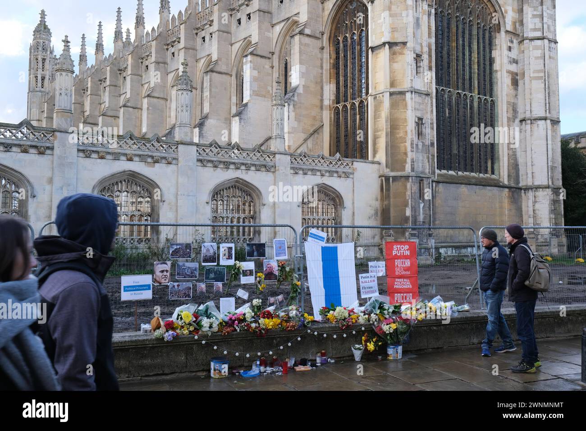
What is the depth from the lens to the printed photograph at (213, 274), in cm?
654.7
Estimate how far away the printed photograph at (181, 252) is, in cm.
642.6
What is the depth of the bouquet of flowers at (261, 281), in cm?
680.1
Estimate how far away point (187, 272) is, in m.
6.387
